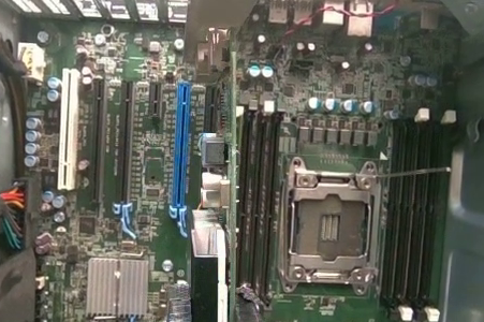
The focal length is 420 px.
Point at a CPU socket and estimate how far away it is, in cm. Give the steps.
Location: (328, 208)
Edges: (326, 283), (332, 172)
Apparent size = √((332 − 326)² + (283 − 172)²) = 111 px
Actual size ≈ 8.5 cm
Distance from the camera = focal length × actual size / apparent size = 420 × 8.5 / 111 = 32.2 cm
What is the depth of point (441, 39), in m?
0.317
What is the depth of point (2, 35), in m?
0.281
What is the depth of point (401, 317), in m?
0.308
